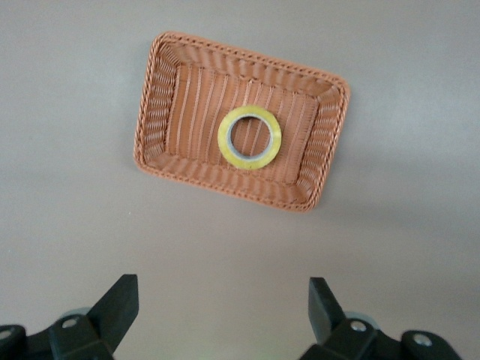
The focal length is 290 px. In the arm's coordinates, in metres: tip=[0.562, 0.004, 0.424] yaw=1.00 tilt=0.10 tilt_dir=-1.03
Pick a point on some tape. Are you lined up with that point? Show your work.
Tape: at (249, 163)
Where the gripper would land: (246, 178)
Offset right in the picture ≈ 0.007 m
Offset up in the picture ≈ 0.033 m
Picture right, in the arm's axes = (cos(yaw), sin(yaw)) = (cos(1.00), sin(1.00)) = (0.540, 0.841)
Picture up, in the arm's axes = (-sin(yaw), cos(yaw)) = (-0.841, 0.540)
Move = offset right × picture right + offset up × picture up = 0.007 × (0.540, 0.841) + 0.033 × (-0.841, 0.540) = (-0.024, 0.024) m
Goal = tip + move = (0.562, 0.004) + (-0.024, 0.024) = (0.538, 0.028) m
Length of the move = √((-0.024)² + 0.024²) = 0.034 m
Lined up (within 0.02 m)? 0.034 ≥ 0.02, so no
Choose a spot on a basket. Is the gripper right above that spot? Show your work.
Basket: at (154, 112)
Where the gripper would land: (246, 178)
Offset right in the picture ≈ -0.164 m
Offset up in the picture ≈ 0.128 m
Picture right, in the arm's axes = (cos(yaw), sin(yaw)) = (cos(1.00), sin(1.00)) = (0.540, 0.841)
Picture up, in the arm's axes = (-sin(yaw), cos(yaw)) = (-0.841, 0.540)
Move = offset right × picture right + offset up × picture up = -0.164 × (0.540, 0.841) + 0.128 × (-0.841, 0.540) = (-0.196, -0.069) m
Goal = tip + move = (0.562, 0.004) + (-0.196, -0.069) = (0.366, -0.065) m
Length of the move = √((-0.196)² + (-0.069)²) = 0.208 m
Lined up (within 0.02 m)? 0.208 ≥ 0.02, so no
